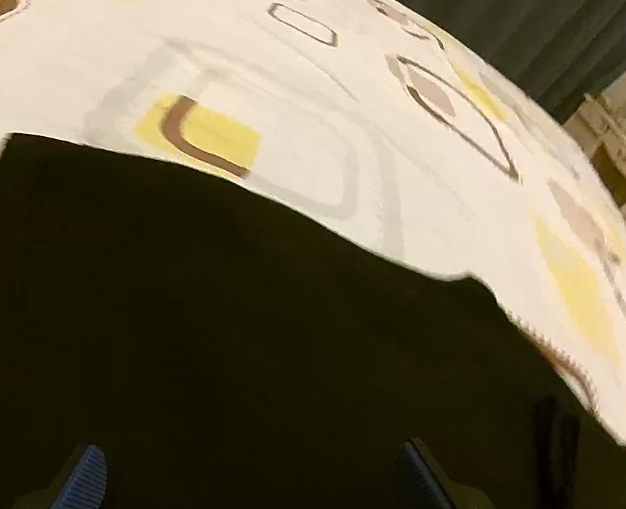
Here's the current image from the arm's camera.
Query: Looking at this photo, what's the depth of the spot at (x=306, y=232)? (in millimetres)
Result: 230 mm
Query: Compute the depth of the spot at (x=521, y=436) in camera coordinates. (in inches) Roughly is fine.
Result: 9 in
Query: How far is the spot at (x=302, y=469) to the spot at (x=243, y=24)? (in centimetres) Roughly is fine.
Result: 50 cm
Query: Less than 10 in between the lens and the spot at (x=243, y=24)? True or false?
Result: False
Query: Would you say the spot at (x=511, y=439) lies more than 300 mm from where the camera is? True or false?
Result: False
